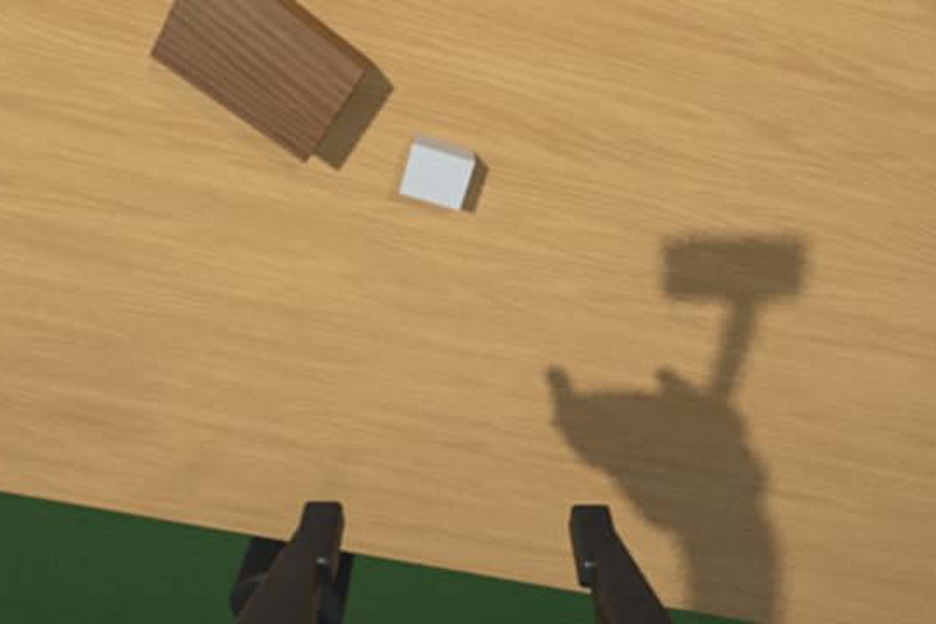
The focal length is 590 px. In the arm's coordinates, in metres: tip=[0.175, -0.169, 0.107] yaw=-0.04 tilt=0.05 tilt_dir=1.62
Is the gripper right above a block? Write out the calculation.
Block: pixel (437, 172)
Going straight down, the gripper lands at: (460, 198)
Gap right in the image ≈ -0.011 m
Gap up in the image ≈ 0.020 m
Image right, in the arm's axes = (cos(yaw), sin(yaw)) = (cos(-0.04), sin(-0.04)) = (0.999, -0.040)
Image up, in the arm's axes = (-sin(yaw), cos(yaw)) = (0.040, 0.999)
Move = gap right · image right + gap up · image up = -0.011 · (0.999, -0.040) + 0.020 · (0.040, 0.999) = (-0.010, 0.020) m
Goal = tip + move = (0.175, -0.169) + (-0.010, 0.020) = (0.165, -0.149) m
Length of the move = √((-0.010)² + 0.020²) = 0.022 m
Lined up (within 0.02 m)? 0.022 ≥ 0.02, so no
